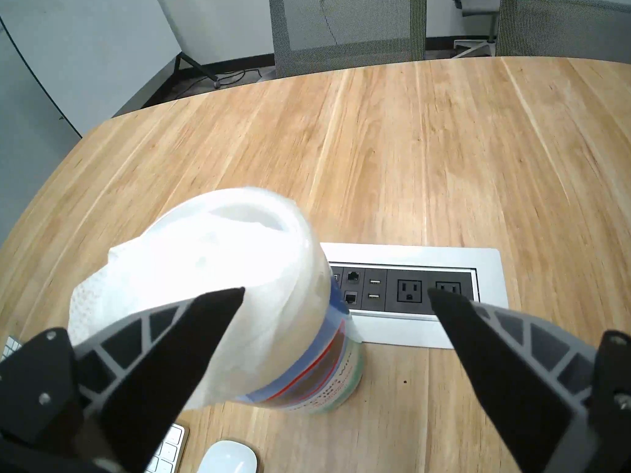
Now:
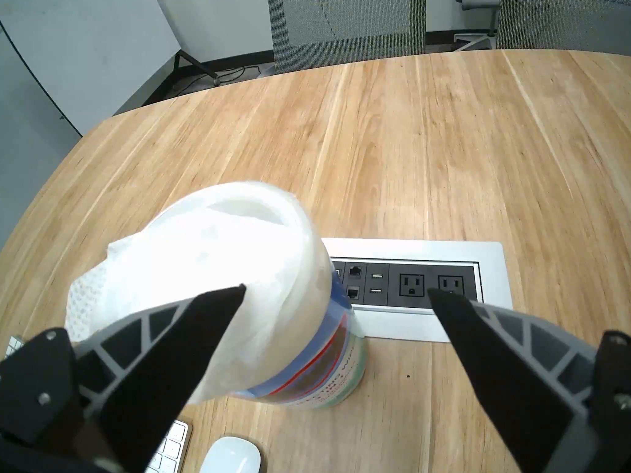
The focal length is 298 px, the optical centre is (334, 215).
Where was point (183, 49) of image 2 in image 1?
[183, 51]
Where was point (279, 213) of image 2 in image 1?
[279, 219]
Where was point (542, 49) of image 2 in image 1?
[541, 57]
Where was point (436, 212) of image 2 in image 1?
[434, 218]
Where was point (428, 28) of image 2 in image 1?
[428, 34]
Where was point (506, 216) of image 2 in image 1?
[504, 222]
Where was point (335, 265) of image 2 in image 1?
[333, 270]
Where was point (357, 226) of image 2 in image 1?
[355, 231]
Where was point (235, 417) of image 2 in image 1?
[231, 421]
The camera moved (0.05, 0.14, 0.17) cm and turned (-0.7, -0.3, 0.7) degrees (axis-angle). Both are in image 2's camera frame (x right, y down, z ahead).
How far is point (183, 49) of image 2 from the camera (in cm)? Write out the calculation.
Same point in image 1: (183, 51)
Lens distortion: too large to triangulate
Depth by eye ≈ 240.3 cm
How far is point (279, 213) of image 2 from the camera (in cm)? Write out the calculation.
Same point in image 1: (279, 219)
Lens distortion: small
With the camera's turn undone = (279, 219) rotated by (0.7, 0.3, -0.7) degrees = (281, 216)
Disparity in y = 216 − 213 = 3 px, too small to triangulate
Depth by eye ≈ 14.8 cm
